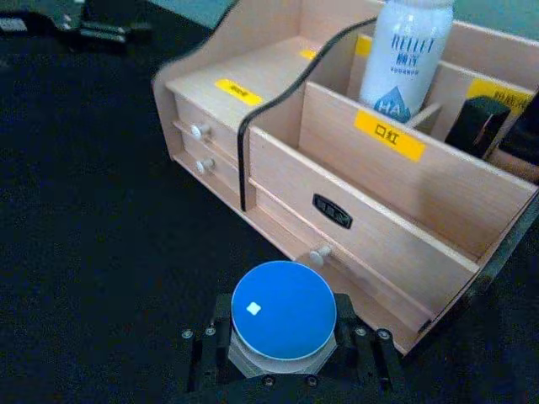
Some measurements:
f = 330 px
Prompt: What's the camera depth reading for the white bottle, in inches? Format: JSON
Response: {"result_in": 7.7}

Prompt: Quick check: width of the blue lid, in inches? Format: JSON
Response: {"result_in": 1.9}

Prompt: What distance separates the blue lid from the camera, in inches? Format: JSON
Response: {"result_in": 6.0}

